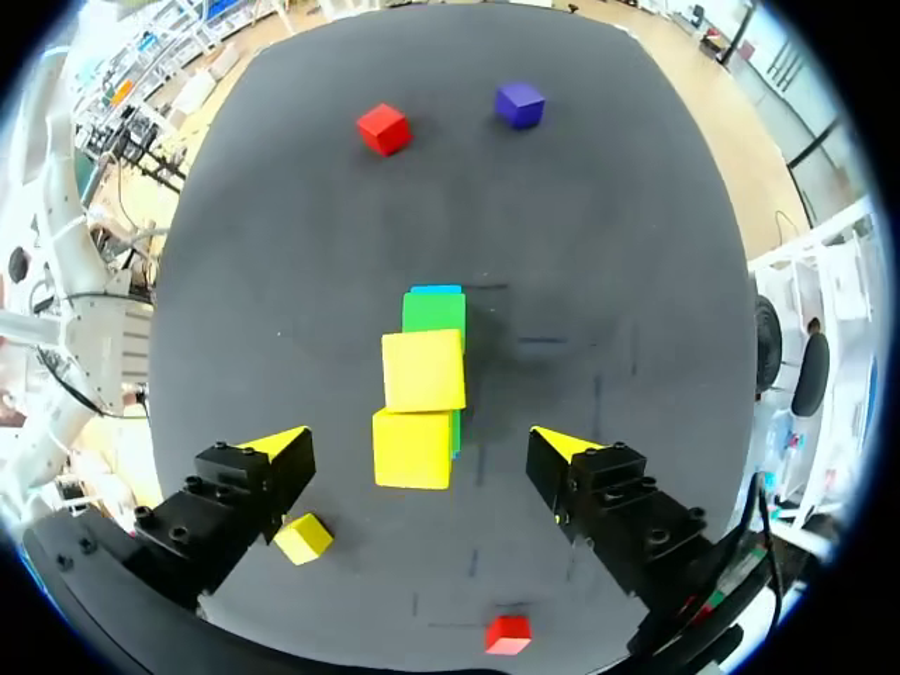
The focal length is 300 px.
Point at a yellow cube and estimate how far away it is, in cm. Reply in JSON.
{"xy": [423, 362], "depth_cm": 11.1}
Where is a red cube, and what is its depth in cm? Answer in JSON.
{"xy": [383, 127], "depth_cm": 19.6}
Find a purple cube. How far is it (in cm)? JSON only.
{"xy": [521, 104], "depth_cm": 18.4}
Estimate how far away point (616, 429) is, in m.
0.176
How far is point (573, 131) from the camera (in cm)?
20.6
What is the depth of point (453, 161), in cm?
21.5
